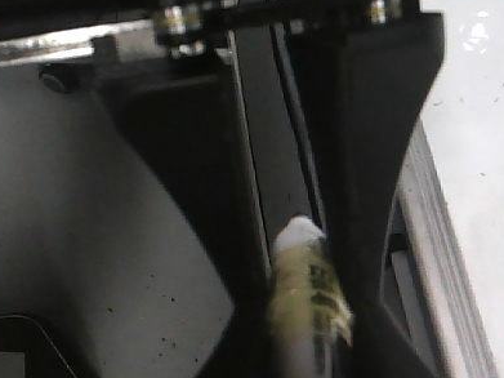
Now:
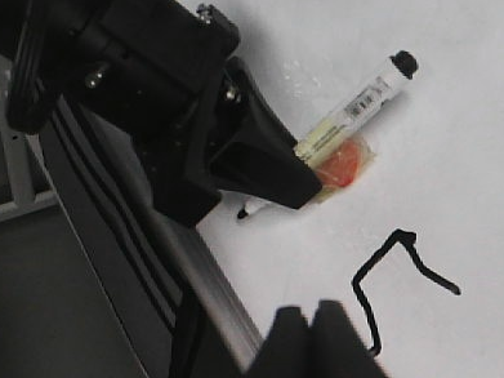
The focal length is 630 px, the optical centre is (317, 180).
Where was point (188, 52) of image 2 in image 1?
moved
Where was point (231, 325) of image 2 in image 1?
[474, 375]
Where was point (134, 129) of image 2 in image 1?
moved
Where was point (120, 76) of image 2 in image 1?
moved
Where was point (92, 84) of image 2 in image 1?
moved
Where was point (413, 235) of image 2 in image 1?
out of view
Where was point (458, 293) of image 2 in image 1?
out of view
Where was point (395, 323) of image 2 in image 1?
out of view
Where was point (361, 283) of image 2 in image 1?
out of view
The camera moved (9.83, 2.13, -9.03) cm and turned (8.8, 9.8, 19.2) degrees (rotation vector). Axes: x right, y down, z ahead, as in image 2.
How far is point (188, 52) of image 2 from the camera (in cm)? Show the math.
In image 1: it moved, so can't triangulate
Depth ≈ 26.3 cm
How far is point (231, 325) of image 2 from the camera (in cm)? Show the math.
In image 1: (474, 375)
Lens distortion: small
With the camera's turn undone = (474, 375) rotated by (-8.8, -9.8, -19.2) degrees = (442, 429)
Parallax in x = 442 − 231 = 211 px
Pixels from centre = 442 − 317 = 125 px
Depth = (focal length × move right − pixels from centre × move ahead) ÷ parallax = (630 × 9.83 − 125 × (-9.03)) ÷ 211 = (6192.9 − (-1128.75)) ÷ 211 = 7321.65 ÷ 211 = 34.7 cm
